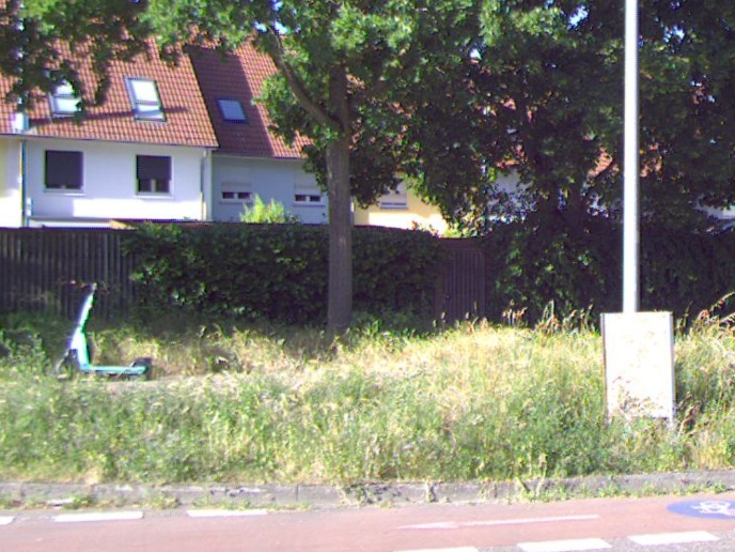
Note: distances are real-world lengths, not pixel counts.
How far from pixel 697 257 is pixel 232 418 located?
16.1m

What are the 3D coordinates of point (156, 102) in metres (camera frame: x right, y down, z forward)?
(-6.94, -5.64, 37.24)

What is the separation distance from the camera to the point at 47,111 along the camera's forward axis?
35263 millimetres

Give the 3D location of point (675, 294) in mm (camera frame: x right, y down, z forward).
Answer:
(6681, 387, 22077)

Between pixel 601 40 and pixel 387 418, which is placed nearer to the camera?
pixel 387 418

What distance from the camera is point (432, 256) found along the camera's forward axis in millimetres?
20704

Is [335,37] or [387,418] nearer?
[387,418]

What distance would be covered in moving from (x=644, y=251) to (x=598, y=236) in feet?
4.05

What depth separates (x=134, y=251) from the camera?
61.9 ft

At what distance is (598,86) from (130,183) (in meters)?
22.8

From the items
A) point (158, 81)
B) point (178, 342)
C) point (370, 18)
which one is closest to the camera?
point (370, 18)

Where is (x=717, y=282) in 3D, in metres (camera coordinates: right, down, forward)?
(7.99, 0.16, 23.16)

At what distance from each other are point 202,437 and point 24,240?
34.8ft

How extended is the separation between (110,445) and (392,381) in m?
2.51

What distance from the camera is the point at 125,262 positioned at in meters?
18.8

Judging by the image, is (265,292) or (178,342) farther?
(265,292)

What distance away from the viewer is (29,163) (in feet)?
115

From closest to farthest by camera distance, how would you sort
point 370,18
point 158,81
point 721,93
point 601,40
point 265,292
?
point 370,18
point 601,40
point 265,292
point 721,93
point 158,81

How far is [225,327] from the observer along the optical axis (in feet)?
55.6

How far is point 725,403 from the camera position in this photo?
8731 mm

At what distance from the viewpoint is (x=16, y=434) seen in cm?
893

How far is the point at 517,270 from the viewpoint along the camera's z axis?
21043 millimetres

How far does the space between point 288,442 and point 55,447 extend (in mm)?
1761
